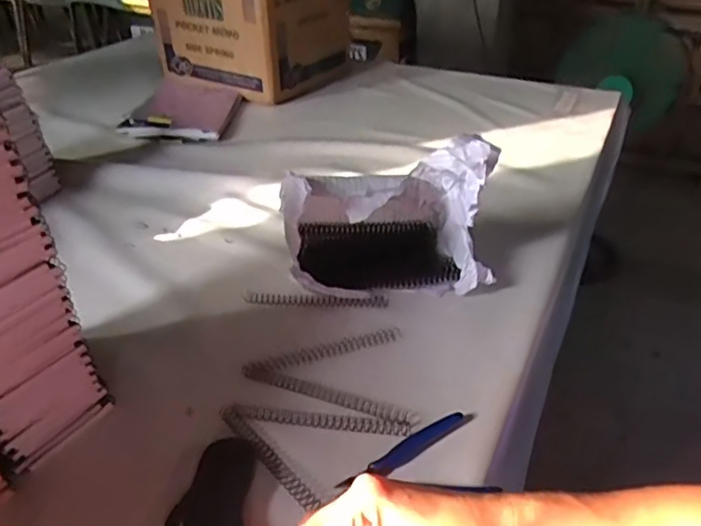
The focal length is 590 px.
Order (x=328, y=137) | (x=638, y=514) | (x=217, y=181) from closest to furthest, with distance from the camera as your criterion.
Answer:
(x=638, y=514)
(x=217, y=181)
(x=328, y=137)

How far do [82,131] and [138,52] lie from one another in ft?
0.928

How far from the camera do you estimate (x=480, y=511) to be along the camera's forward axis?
31.9 centimetres

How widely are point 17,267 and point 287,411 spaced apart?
23.5 centimetres

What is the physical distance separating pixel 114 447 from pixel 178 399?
6.6cm

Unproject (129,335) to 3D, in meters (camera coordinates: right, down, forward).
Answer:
(-0.221, 0.073, 0.604)

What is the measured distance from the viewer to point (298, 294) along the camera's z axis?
0.646 m

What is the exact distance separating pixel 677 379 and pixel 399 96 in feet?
3.769

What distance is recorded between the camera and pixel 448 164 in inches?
24.40

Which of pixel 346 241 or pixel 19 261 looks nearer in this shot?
pixel 19 261

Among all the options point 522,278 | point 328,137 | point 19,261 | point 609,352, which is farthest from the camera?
point 609,352

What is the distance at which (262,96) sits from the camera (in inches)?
44.11

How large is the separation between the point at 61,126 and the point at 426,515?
38.84 inches

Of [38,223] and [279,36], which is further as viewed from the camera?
[279,36]

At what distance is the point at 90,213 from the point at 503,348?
562 mm

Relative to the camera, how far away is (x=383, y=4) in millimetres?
1746

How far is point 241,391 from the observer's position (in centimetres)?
54.0

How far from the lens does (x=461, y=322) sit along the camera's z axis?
0.624 m

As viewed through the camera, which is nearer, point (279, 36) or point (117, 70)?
point (279, 36)

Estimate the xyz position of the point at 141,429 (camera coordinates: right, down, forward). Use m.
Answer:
(-0.178, 0.143, 0.510)

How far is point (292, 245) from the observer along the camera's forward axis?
60.1cm

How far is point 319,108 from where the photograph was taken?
3.662 feet

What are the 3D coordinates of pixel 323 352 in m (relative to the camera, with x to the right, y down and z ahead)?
(-0.025, 0.087, 0.569)
